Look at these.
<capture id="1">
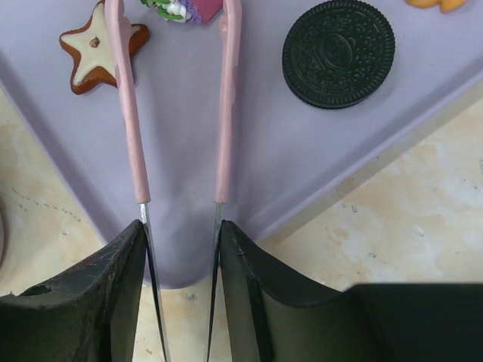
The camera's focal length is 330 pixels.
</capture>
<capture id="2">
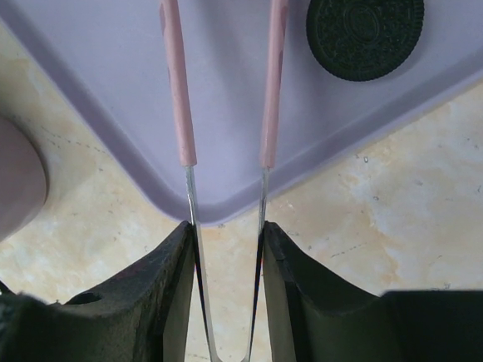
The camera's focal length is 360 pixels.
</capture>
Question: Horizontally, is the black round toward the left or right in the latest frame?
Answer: right

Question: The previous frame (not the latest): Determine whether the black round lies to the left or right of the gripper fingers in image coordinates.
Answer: right

